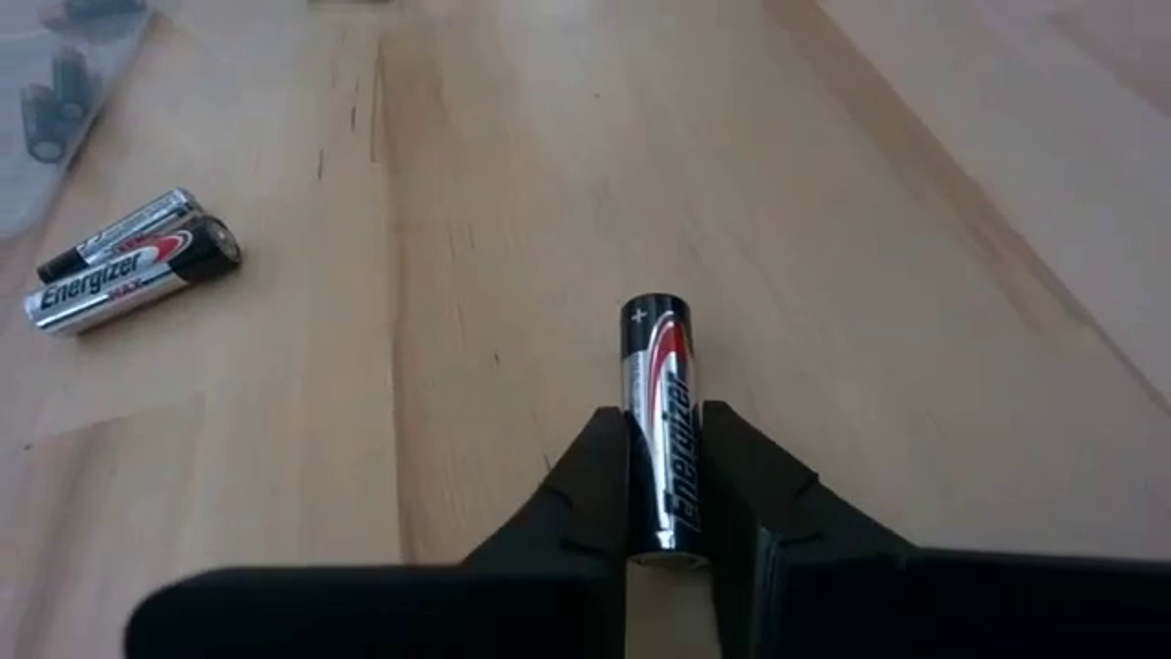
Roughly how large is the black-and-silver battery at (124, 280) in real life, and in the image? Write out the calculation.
Actual span: about 5.3 cm
Edges: (31, 319), (233, 237)
Apparent span = sqrt((233 - 31)^2 + (319 - 237)^2) = 218 px
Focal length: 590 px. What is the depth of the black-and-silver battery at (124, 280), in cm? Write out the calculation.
Distance from the camera = focal length * actual span / apparent span = 590 * 5.3 / 218 = 14.3 cm
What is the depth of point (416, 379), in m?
0.13
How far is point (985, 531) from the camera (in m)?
0.10
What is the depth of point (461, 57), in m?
0.19
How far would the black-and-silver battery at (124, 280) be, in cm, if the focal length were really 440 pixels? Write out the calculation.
Distance from the camera = focal length * actual span / apparent span = 440 * 5.3 / 218 = 10.7 cm
